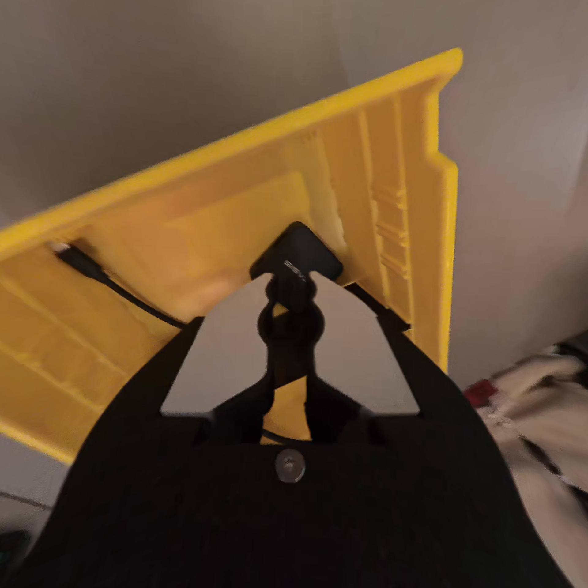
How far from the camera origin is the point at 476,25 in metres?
0.162

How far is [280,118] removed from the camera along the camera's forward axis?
2.94 inches

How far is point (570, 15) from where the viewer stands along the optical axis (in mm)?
173

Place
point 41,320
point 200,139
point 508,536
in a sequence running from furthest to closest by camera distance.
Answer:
1. point 200,139
2. point 41,320
3. point 508,536

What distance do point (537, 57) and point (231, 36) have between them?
0.723 ft

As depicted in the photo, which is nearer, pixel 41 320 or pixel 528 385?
pixel 41 320

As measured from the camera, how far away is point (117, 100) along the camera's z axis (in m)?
0.136

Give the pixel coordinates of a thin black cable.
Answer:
(137, 302)

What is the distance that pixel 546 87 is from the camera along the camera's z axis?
0.194 metres

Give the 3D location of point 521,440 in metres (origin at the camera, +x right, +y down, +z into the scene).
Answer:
(0.425, 0.274, 0.462)

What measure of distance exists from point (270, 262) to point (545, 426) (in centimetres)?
62.2

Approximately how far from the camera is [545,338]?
40.5 centimetres

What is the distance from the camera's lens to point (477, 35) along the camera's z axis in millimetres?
164

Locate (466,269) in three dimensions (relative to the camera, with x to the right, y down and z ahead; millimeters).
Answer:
(192, -28, 275)

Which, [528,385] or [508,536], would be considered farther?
[528,385]

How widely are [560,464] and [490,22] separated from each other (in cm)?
63.2

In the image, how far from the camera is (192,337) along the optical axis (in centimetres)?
8.5

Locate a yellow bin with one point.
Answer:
(222, 165)

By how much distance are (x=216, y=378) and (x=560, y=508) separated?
627 mm

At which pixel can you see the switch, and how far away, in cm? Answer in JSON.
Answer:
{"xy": [295, 254], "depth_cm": 19.1}
